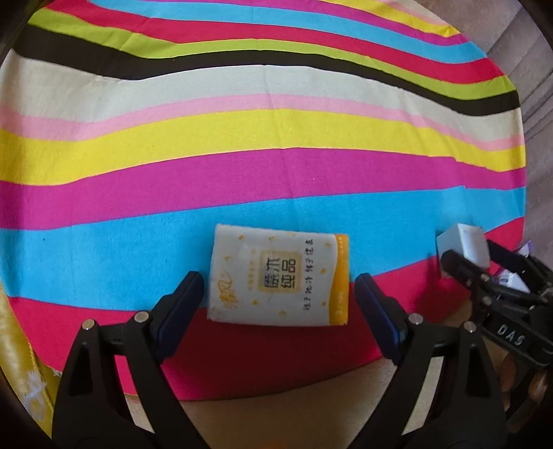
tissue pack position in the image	(x=277, y=278)
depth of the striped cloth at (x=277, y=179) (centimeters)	15.0
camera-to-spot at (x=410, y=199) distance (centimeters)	16.7
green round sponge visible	No
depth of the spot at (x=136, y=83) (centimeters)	16.2
